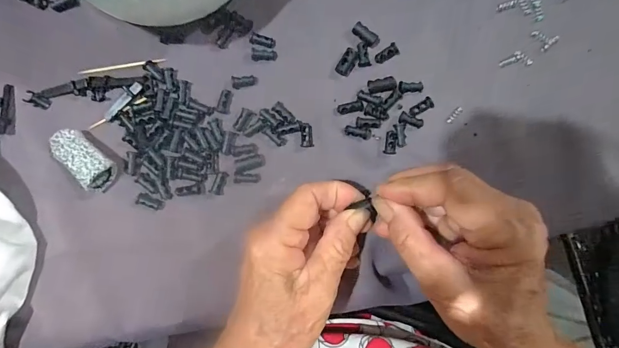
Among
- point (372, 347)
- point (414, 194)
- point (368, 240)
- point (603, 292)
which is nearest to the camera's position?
point (414, 194)

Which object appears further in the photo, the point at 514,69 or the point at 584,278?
the point at 584,278

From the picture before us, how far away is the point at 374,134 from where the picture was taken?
249 millimetres

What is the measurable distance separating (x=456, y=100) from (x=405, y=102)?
36mm

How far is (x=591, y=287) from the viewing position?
42.0cm

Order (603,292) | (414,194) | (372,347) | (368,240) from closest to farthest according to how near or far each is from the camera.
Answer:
(414,194) → (368,240) → (372,347) → (603,292)

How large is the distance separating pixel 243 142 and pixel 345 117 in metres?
0.075

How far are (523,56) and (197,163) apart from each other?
0.244 m

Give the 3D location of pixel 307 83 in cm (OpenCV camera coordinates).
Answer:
(-0.1, -6.6, 25.0)

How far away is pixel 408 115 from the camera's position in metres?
0.247

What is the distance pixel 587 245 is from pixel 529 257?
1.178ft

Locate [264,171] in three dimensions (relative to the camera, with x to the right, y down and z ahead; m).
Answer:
(-0.033, -0.002, 0.247)

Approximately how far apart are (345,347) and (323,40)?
9.28 inches

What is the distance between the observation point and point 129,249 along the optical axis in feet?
0.814

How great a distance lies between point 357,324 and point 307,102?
7.60 inches

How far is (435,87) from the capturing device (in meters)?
0.248

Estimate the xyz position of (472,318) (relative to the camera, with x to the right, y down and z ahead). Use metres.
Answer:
(0.081, 0.072, 0.173)

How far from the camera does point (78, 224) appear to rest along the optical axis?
24.7 centimetres

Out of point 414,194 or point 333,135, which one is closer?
point 414,194

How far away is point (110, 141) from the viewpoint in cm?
24.7

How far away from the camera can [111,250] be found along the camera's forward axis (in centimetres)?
24.8

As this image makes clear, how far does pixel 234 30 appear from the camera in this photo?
0.247m

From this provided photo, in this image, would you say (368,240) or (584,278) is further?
(584,278)
